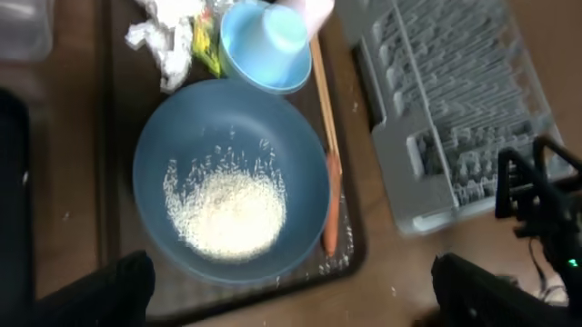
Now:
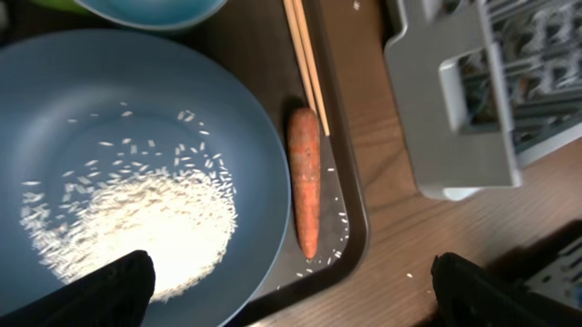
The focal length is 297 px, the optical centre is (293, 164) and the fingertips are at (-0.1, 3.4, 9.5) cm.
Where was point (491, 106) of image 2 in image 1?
[436, 161]
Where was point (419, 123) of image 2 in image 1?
[394, 176]
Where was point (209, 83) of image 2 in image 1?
[288, 123]
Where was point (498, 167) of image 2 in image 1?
[444, 195]
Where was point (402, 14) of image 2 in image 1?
[383, 111]
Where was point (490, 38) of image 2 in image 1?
[432, 122]
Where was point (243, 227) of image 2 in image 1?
[291, 220]
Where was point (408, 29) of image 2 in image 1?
[387, 119]
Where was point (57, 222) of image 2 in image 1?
[181, 189]
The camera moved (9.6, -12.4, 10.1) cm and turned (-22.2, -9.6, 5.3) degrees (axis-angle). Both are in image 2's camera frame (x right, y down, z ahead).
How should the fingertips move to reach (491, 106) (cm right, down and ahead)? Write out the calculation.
In image 1: (436, 161)
Lens distortion: small
With the camera's turn undone = (436, 161) rotated by (22.2, 9.6, -5.3) degrees = (516, 12)
Disparity in y = 12 - 106 = -94 px
Pixels from centre = 12 - 164 = -152 px
Depth = (focal length * move down - pixels from centre * move ahead) / disparity = (297 * (-12.4) - (-152) * 10.1) / (-94) = (-3682.8 - (-1535.2)) / (-94) = -2147.6 / (-94) = 22.8 cm
Right of the camera: about 15.4 cm
Down from the camera: about -4.5 cm
Offset = (right, down, depth) - fingertips = (15.4, -4.5, 22.8) - (-0.1, 3.4, 9.5) = (15.5, -7.9, 13.3) cm
Between the fingers? no
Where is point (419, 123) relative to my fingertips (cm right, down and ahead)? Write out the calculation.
In image 1: (394, 176)
Lens distortion: small
With the camera's turn undone = (394, 176) rotated by (22.2, 9.6, -5.3) degrees = (459, 39)
Disparity in y = 39 - 123 = -84 px
Pixels from centre = 39 - 164 = -125 px
Depth = (focal length * move down - pixels from centre * move ahead) / disparity = (297 * (-12.4) - (-125) * 10.1) / (-84) = (-3682.8 - (-1262.5)) / (-84) = -2420.3 / (-84) = 28.8 cm
Right of the camera = (x - centre x) * depth / focal length = (419 - 293) * 28.8 / 297 = 12.2 cm
Down from the camera = (y - centre y) * depth / focal length = (123 - 164) * 28.8 / 297 = -4.0 cm
Offset = (right, down, depth) - fingertips = (12.2, -4.0, 28.8) - (-0.1, 3.4, 9.5) = (12.3, -7.4, 19.3) cm
Between the fingers? no
